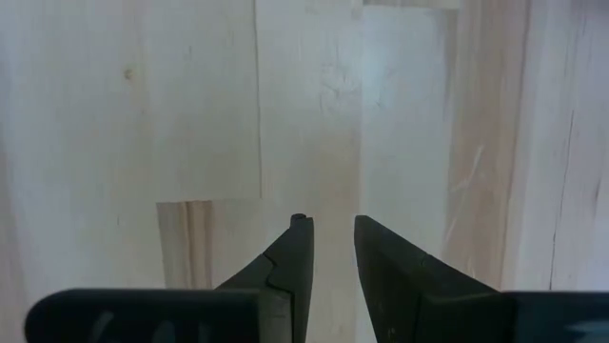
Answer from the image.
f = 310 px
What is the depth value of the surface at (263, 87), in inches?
About 5.0 in from the camera.
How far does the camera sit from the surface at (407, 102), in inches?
It's about 5.4 in away.
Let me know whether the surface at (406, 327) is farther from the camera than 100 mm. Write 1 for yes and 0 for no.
0
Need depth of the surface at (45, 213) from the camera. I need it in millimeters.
I'd estimate 121 mm.
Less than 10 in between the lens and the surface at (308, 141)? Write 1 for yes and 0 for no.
1
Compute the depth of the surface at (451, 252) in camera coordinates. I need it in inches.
It's roughly 6.0 in from the lens.
